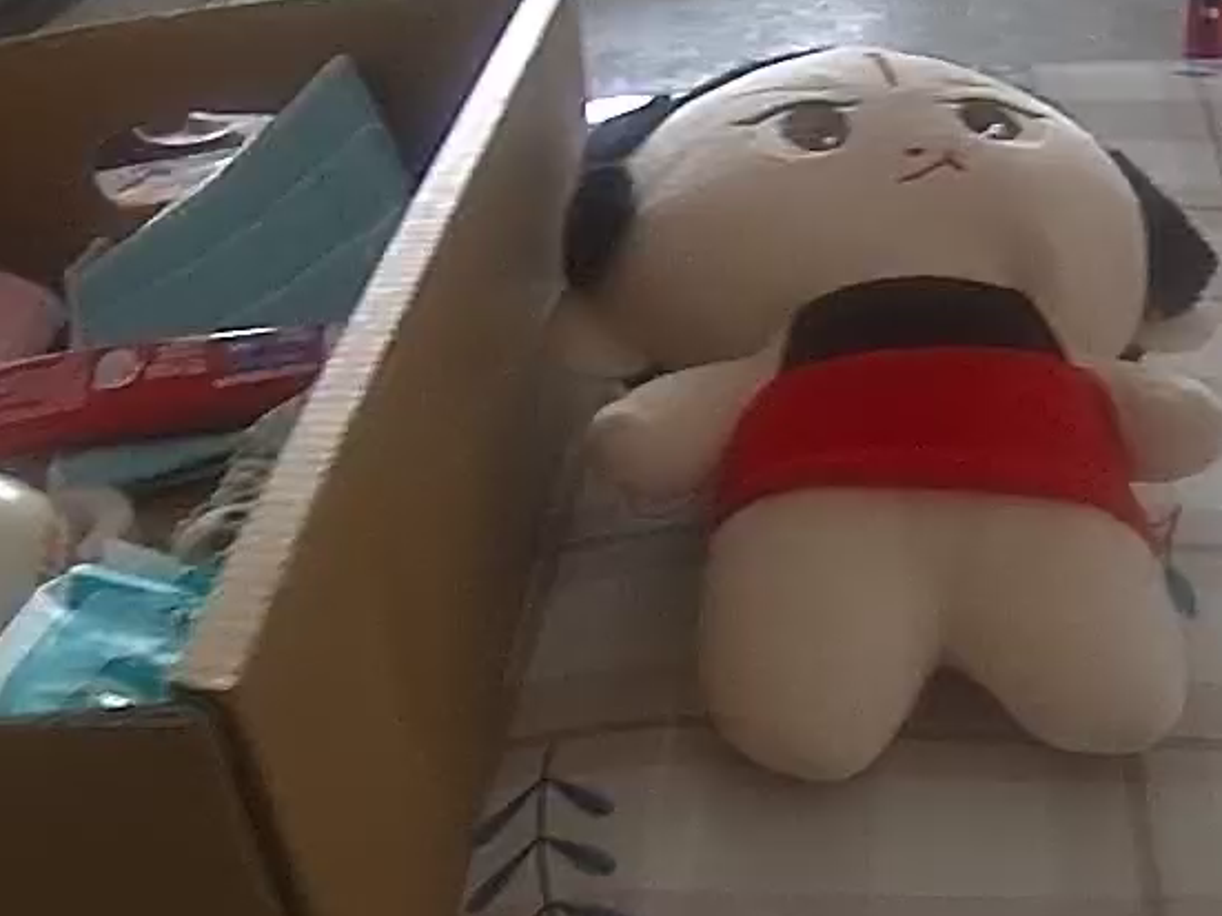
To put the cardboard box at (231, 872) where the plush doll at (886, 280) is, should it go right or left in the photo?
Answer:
Right
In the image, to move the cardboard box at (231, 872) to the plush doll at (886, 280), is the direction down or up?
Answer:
Up
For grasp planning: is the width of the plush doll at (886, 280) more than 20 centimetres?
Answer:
No
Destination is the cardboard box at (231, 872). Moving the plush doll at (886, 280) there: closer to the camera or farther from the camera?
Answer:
Closer
